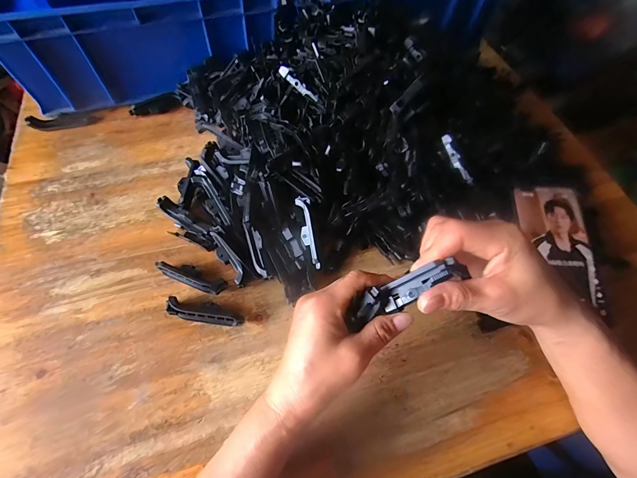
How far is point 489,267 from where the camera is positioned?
0.224m

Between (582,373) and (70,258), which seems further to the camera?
(70,258)

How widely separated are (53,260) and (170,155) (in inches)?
6.96

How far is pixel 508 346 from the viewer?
0.314 m

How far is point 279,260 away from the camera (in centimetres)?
32.9

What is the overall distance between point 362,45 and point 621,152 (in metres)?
1.221

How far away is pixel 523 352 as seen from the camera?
0.311m

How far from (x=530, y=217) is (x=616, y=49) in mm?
1131

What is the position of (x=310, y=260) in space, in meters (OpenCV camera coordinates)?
(-0.008, 0.022, 0.330)

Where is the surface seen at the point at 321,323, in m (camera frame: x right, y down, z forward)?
(0.002, 0.058, 0.221)

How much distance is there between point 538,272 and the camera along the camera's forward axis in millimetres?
214

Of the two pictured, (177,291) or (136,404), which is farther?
(177,291)

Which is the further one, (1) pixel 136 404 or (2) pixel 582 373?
(1) pixel 136 404

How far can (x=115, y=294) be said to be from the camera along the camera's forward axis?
324 millimetres

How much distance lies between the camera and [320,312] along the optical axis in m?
0.223

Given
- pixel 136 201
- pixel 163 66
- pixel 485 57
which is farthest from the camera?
pixel 485 57

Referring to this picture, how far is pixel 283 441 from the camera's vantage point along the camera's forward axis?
210 mm

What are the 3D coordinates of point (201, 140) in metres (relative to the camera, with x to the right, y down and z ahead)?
(-0.157, -0.132, 0.429)

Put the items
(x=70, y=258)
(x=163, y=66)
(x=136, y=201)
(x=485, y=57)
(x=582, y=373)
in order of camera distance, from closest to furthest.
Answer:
(x=582, y=373) < (x=70, y=258) < (x=136, y=201) < (x=163, y=66) < (x=485, y=57)

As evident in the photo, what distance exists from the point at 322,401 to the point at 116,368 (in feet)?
0.655

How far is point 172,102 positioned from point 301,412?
0.434m

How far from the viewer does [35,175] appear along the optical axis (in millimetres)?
388

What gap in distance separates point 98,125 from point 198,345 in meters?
0.336
